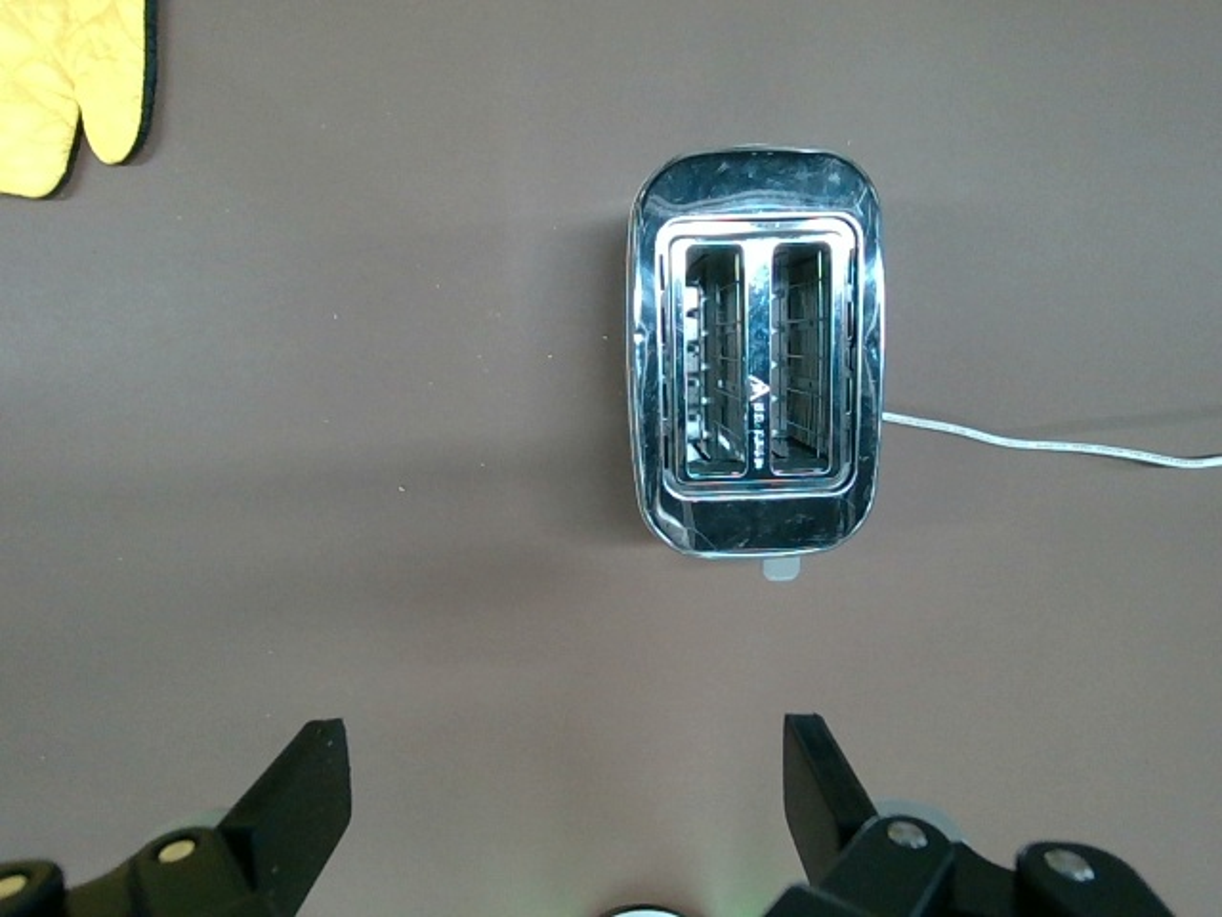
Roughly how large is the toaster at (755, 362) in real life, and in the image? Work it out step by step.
Actual size ≈ 24.5 cm
Opposite edges: (753, 149), (758, 554)
Size in the image = √((758 − 753)² + (554 − 149)²) = 405 px
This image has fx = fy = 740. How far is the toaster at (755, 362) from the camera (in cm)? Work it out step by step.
Distance from the camera = focal length × actual size ÷ size in the image = 740 × 24.5 ÷ 405 = 44.8 cm
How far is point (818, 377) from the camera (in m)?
0.474
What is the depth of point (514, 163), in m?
0.597
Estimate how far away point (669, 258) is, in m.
0.438
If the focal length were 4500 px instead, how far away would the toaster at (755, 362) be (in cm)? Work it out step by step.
Distance from the camera = focal length × actual size ÷ size in the image = 4500 × 24.5 ÷ 405 = 272.2 cm
